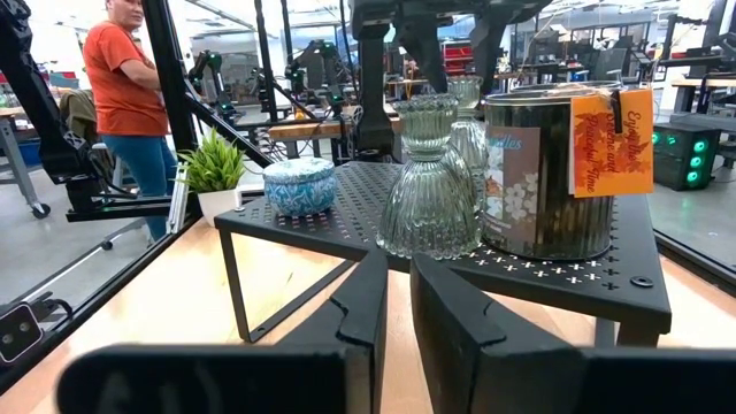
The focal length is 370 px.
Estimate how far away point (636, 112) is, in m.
0.176
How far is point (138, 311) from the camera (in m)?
0.443
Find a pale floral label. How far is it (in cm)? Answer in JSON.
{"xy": [512, 168], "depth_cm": 20.6}
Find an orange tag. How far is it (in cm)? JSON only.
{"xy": [612, 162], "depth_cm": 18.2}
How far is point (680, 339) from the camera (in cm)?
35.2
